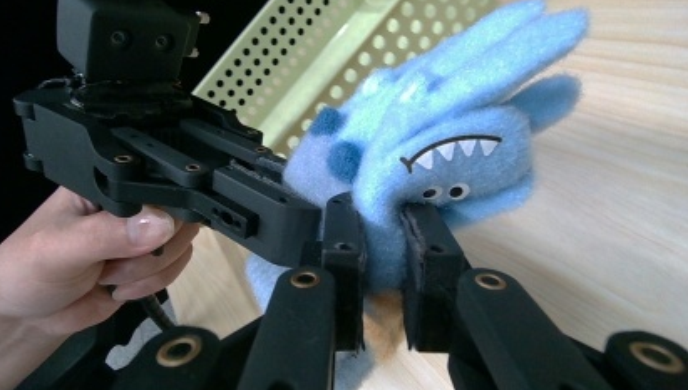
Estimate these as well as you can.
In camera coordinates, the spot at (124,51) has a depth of 15.9 centimeters.
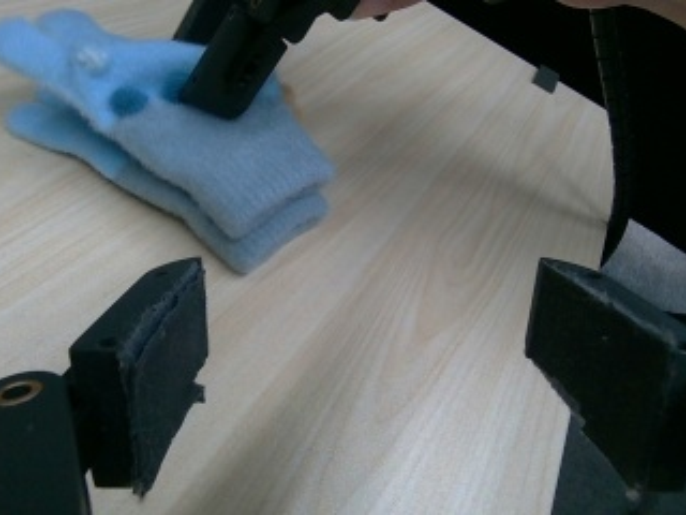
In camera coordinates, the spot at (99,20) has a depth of 25.5 centimeters.
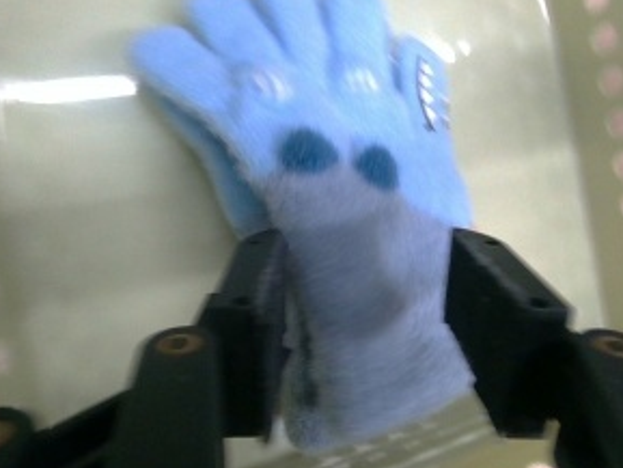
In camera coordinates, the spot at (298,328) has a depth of 10.4 centimeters.
